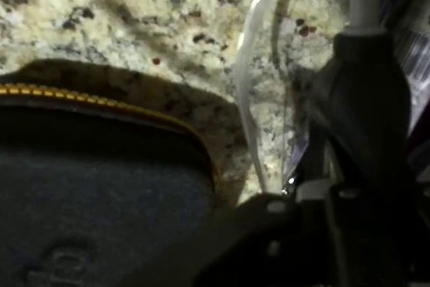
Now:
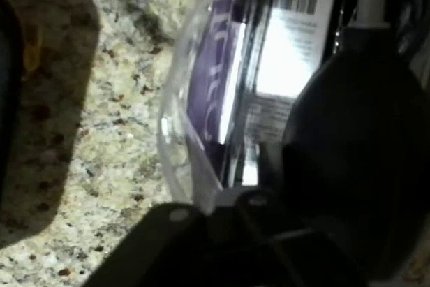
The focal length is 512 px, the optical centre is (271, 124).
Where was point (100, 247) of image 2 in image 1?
out of view
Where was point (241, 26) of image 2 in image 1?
hidden
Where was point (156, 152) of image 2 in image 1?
hidden
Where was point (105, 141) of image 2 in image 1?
hidden
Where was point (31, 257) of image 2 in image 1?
out of view
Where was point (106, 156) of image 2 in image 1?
hidden
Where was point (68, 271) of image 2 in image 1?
out of view
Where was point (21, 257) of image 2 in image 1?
out of view
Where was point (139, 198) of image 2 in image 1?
out of view
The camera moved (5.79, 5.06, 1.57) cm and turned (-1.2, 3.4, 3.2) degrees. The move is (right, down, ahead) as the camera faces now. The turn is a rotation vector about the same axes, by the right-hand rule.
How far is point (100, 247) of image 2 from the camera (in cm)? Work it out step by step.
Same point in image 1: out of view, so can't triangulate
Depth ~ 28.2 cm
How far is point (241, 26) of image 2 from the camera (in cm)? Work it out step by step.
Same point in image 1: hidden, so can't triangulate
Depth ~ 19.2 cm
